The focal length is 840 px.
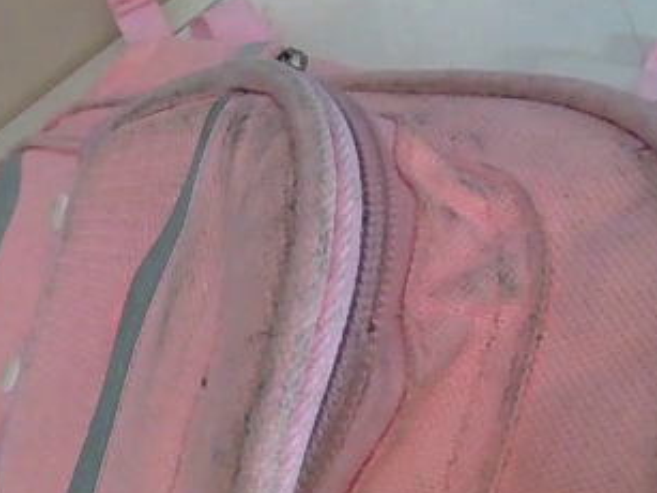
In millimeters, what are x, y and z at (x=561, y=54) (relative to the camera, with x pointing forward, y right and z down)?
(417, 106, -87)

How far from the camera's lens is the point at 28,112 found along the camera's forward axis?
45.9cm

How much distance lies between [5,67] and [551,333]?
40.3 cm

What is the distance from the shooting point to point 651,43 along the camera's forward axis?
412 millimetres

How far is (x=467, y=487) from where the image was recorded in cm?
10.8

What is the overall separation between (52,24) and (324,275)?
39.8 cm

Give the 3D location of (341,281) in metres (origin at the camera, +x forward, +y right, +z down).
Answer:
(0.097, 0.001, 0.004)

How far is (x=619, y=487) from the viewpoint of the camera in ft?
0.32

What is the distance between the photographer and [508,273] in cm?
11.8

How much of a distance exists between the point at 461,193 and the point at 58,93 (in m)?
0.38

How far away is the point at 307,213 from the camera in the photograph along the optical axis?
9.9 centimetres

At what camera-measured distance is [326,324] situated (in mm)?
93

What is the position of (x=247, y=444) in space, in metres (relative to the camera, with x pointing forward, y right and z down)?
(0.087, -0.009, 0.021)

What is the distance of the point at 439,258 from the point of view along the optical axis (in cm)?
12.1

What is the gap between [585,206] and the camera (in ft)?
0.39
